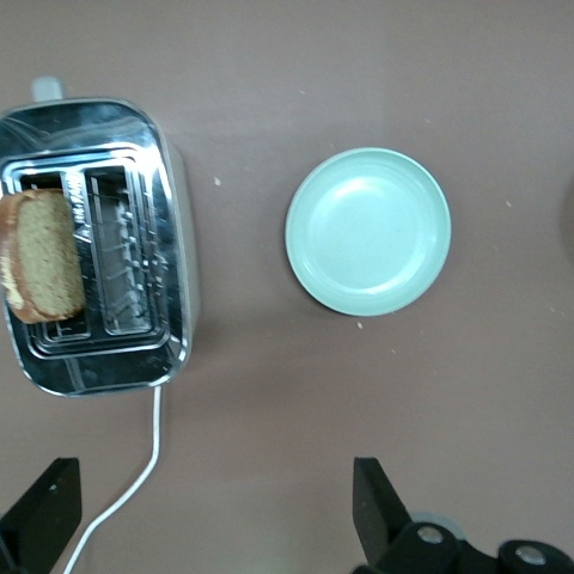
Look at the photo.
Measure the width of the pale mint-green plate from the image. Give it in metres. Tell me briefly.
Something like 0.202 m.

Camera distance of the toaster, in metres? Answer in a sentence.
It's roughly 0.385 m from the lens.

